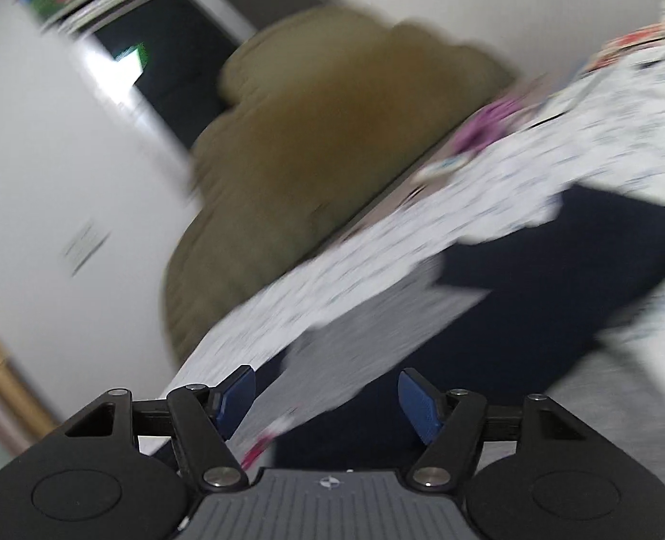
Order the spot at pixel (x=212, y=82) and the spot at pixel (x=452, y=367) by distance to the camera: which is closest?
the spot at pixel (x=452, y=367)
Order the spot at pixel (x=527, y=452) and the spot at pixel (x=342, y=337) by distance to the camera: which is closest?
the spot at pixel (x=527, y=452)
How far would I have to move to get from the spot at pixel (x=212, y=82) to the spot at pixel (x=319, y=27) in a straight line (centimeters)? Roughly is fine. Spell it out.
forty-eight centimetres
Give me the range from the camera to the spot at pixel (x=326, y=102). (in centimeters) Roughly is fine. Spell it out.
one hundred eighteen centimetres
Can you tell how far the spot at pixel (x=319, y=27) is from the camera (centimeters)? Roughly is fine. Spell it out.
one hundred twenty centimetres
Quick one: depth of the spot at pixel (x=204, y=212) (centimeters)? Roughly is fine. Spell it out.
one hundred four centimetres
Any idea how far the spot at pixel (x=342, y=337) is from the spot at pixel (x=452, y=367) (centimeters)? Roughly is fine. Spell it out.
eighteen centimetres
